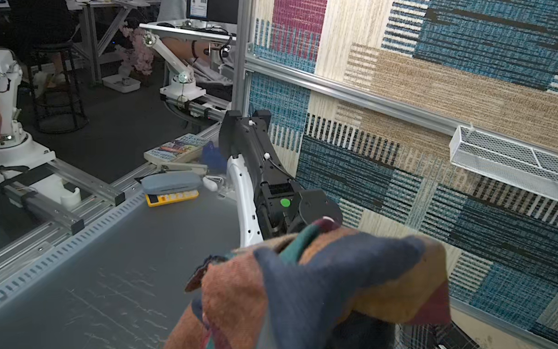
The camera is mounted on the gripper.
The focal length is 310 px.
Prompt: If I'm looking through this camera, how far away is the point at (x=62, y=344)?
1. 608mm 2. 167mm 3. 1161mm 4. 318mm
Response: 1. 608mm

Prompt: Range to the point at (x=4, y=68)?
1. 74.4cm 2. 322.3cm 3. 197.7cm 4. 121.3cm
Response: 1. 74.4cm

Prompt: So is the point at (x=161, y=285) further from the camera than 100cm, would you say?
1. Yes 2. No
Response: 2. No

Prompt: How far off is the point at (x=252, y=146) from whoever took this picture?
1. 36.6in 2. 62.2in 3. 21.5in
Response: 3. 21.5in

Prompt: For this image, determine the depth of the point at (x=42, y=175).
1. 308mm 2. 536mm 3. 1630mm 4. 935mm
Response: 4. 935mm

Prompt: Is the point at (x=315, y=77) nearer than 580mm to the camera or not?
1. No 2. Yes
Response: 1. No

